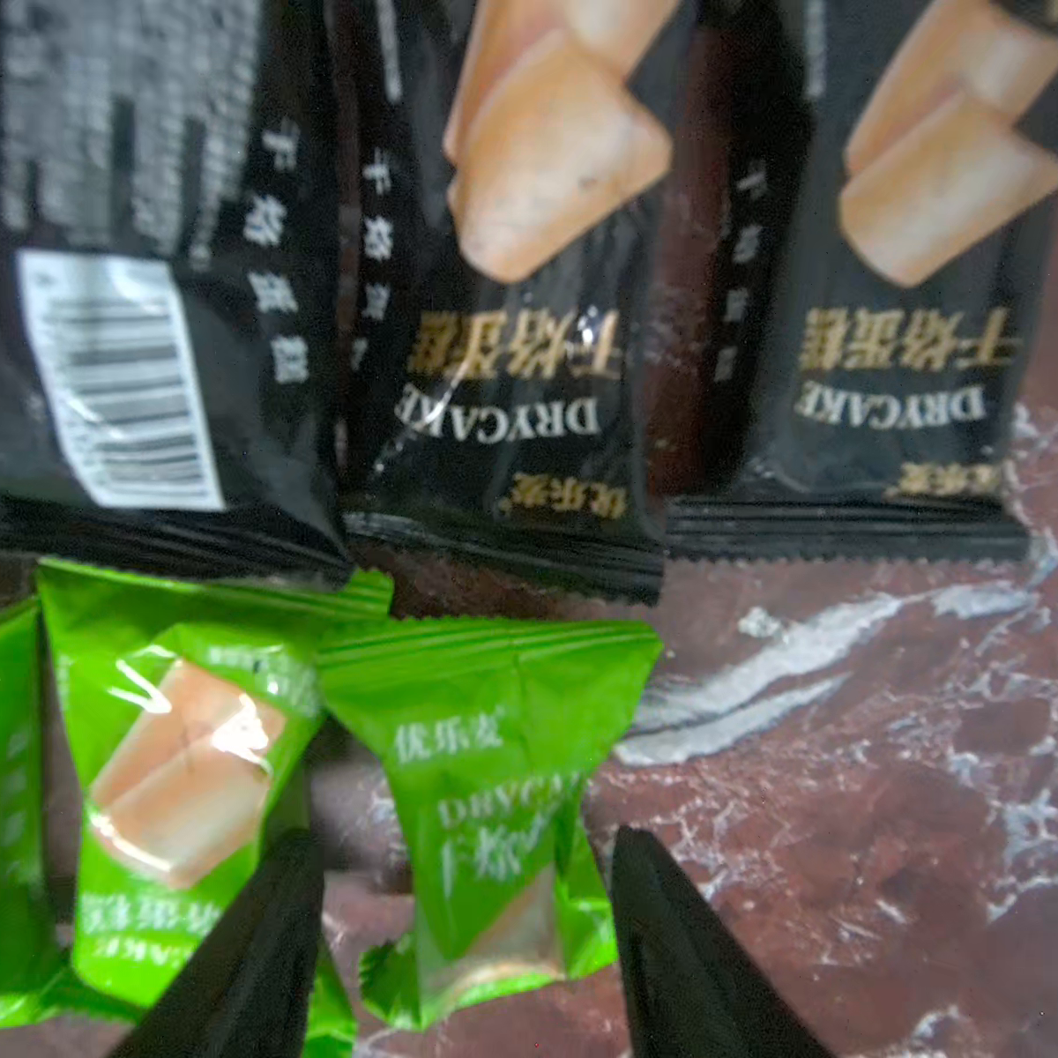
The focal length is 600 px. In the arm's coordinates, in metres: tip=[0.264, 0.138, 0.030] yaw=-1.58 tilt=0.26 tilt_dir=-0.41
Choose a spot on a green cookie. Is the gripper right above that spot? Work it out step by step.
Green cookie: at (484, 733)
Going straight down, the gripper lands at: (468, 859)
Error right in the picture ≈ 0.001 m
Error up in the picture ≈ 0.025 m
Picture right, in the arm's axes = (cos(yaw), sin(yaw)) = (cos(-1.58), sin(-1.58)) = (-0.009, -1.000)
Picture up, in the arm's axes = (-sin(yaw), cos(yaw)) = (1.000, -0.009)
Move = error right × picture right + error up × picture up = 0.001 × (-0.009, -1.000) + 0.025 × (1.000, -0.009) = (0.025, -0.001) m
New position = tip + move = (0.264, 0.138) + (0.025, -0.001) = (0.289, 0.137) m
Distance to move = √(0.025² + (-0.001)²) = 0.025 m
Lined up (within 0.02 m)? 0.025 ≥ 0.02, so no
